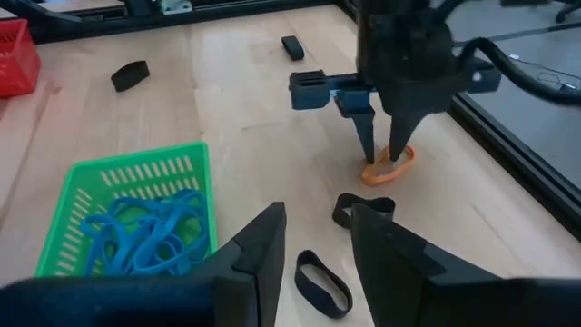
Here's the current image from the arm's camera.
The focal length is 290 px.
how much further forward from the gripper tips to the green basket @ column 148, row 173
14.2 centimeters more.
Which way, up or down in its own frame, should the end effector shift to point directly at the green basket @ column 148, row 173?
Move down.
